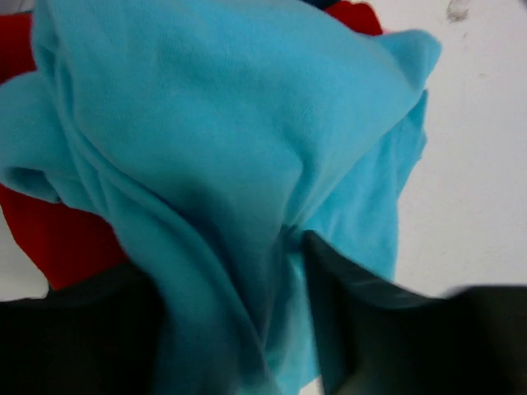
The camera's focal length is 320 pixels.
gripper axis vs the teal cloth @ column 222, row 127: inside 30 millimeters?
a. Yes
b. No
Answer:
b. No
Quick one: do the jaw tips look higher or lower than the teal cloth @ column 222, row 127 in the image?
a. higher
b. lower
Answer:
b. lower
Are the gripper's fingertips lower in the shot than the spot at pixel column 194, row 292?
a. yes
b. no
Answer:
b. no
